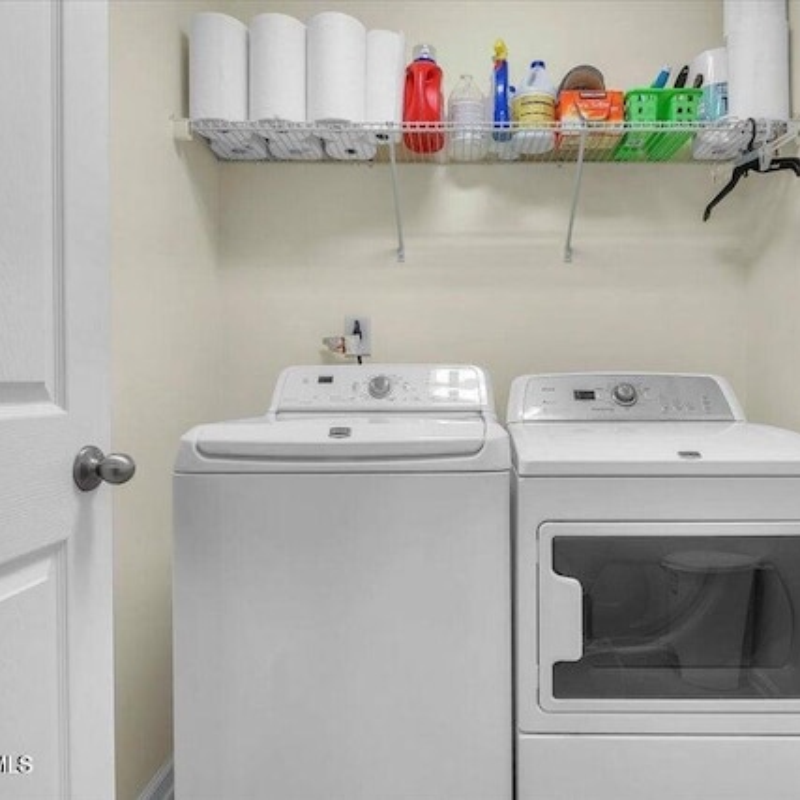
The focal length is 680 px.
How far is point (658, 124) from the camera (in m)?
1.990
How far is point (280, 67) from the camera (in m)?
1.938
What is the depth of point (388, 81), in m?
1.985
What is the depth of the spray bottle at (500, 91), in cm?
202.0
